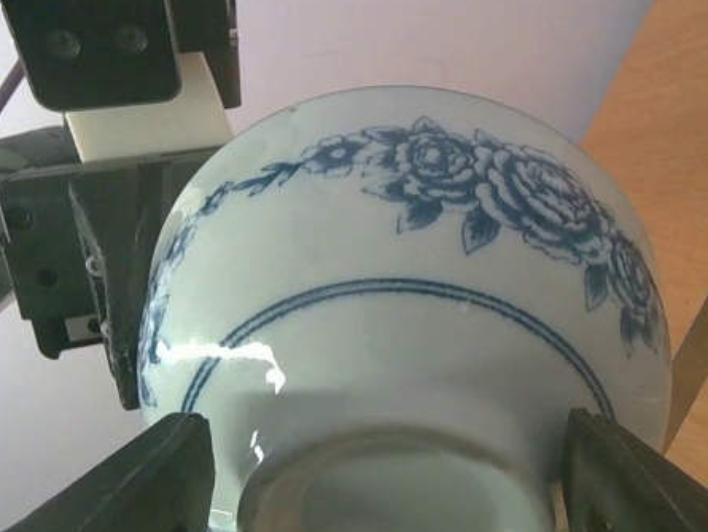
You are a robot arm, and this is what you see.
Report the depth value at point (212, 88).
I'd say 205 mm.
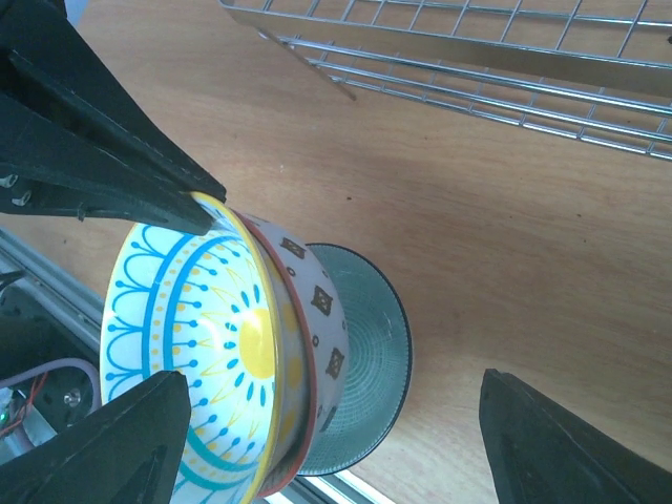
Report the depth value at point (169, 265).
I'd say 187 mm.
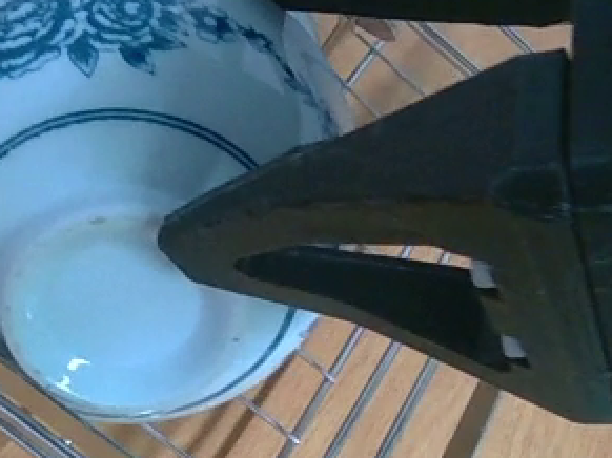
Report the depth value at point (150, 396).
I'd say 171 mm.
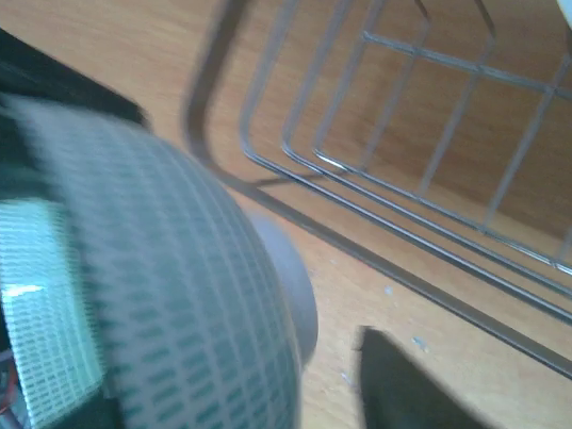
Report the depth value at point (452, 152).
I'd say 213 mm.
